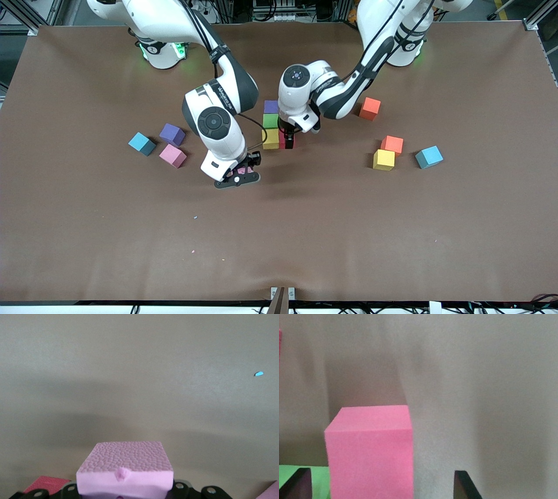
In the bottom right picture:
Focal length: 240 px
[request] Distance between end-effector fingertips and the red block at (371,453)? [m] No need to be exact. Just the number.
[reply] 0.02
